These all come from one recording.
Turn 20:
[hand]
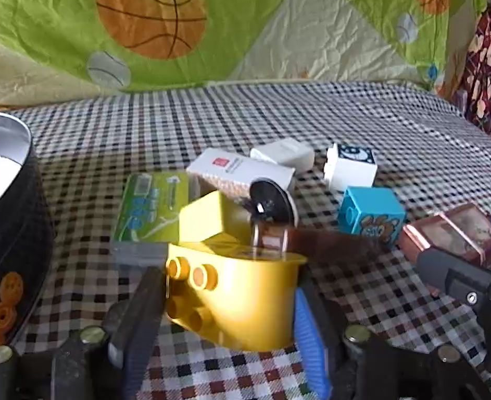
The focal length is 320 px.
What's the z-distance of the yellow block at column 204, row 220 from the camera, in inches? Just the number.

5.8

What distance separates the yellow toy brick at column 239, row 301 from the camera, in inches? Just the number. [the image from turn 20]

3.8

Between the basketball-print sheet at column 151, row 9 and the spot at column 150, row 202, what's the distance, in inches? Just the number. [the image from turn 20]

12.2

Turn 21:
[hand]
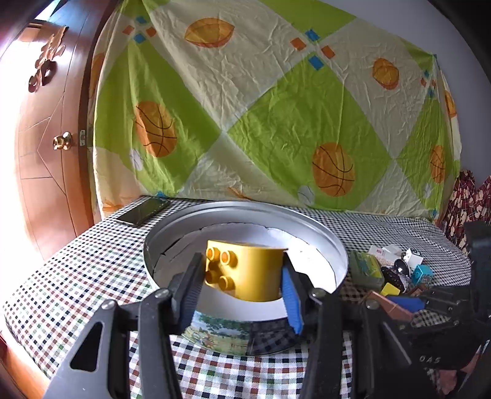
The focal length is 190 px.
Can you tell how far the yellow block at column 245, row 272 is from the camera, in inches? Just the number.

3.8

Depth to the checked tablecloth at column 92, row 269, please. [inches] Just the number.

8.4

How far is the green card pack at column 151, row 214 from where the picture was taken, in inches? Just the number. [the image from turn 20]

7.3

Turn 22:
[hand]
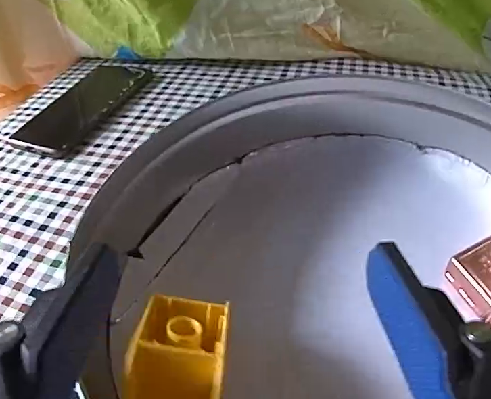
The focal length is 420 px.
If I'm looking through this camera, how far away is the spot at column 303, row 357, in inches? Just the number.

7.1

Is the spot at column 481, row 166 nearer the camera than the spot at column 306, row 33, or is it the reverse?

spot at column 481, row 166

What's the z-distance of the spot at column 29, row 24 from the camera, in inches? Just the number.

17.2

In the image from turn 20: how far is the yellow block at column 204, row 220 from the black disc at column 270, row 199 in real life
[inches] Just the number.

2.2

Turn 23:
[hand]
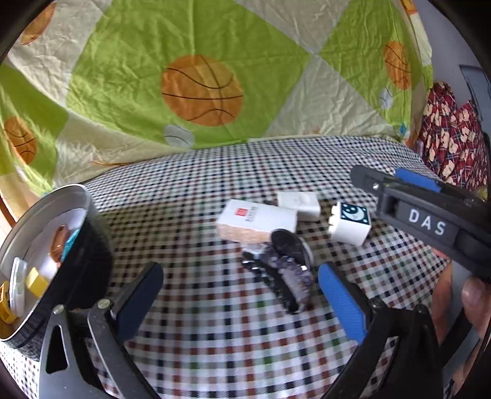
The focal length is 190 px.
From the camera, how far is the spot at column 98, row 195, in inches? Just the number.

11.7

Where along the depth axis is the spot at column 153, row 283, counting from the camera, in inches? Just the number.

3.5

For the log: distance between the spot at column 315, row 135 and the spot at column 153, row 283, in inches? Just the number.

18.0

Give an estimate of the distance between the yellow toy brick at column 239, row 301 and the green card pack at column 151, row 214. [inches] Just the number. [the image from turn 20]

4.2

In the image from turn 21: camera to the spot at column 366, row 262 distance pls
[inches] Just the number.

10.0

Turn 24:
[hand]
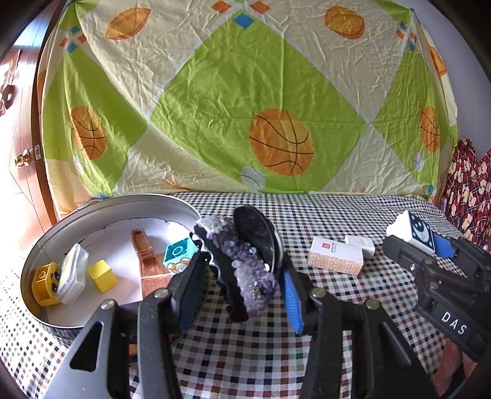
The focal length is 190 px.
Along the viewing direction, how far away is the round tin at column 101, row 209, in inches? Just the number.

10.6

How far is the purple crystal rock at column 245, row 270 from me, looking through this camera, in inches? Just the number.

3.8

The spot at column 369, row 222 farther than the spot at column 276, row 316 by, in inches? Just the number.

6.5

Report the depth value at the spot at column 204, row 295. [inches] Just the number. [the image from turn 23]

5.9

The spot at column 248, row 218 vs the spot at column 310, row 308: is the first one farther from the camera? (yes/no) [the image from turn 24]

Yes.

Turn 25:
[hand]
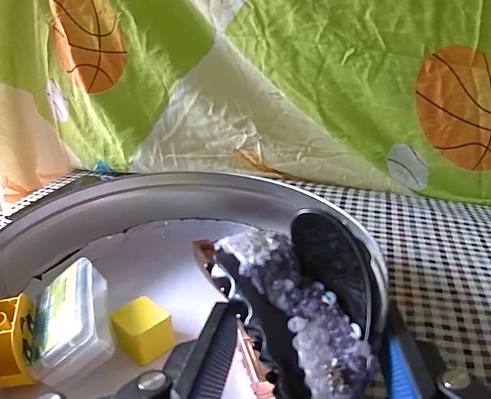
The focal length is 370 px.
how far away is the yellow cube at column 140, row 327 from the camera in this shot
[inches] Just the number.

7.6

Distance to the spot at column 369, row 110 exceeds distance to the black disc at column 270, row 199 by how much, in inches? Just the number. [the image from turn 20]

10.5

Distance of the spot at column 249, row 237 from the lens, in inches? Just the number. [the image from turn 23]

7.2

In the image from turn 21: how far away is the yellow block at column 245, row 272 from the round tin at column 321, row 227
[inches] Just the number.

9.0

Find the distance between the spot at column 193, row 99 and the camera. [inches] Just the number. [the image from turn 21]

16.9

